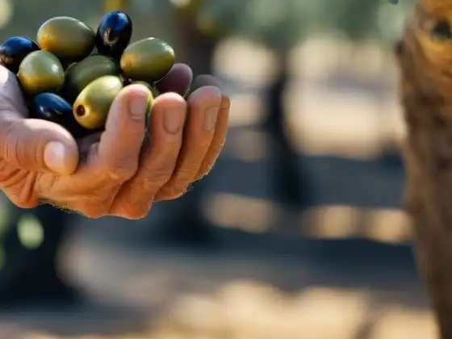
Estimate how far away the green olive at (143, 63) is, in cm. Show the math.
Edge pixels: (119, 61), (175, 60)
Actual span ≈ 2.6 cm
Span in pixels = √((175 - 119)² + (61 - 60)²) = 56 px
Focal length ≈ 1960 px
Depth = focal length × actual span / span in pixels = 1960 × 2.6 / 56 = 91.0 cm
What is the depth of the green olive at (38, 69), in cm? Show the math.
Edge pixels: (17, 74), (65, 74)
Actual span ≈ 2.2 cm
Span in pixels = 65 - 17 = 48 px
Depth = focal length × actual span / span in pixels = 1960 × 2.2 / 48 = 89.8 cm
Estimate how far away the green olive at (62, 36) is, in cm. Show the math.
Edge pixels: (36, 39), (95, 39)
Actual span ≈ 2.9 cm
Span in pixels = 95 - 36 = 59 px
Depth = focal length × actual span / span in pixels = 1960 × 2.9 / 59 = 96.3 cm
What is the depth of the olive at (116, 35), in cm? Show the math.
Edge pixels: (124, 12), (104, 55)
Actual span ≈ 2.3 cm
Span in pixels = √((124 - 104)² + (55 - 12)²) = 47 px
Depth = focal length × actual span / span in pixels = 1960 × 2.3 / 47 = 95.9 cm
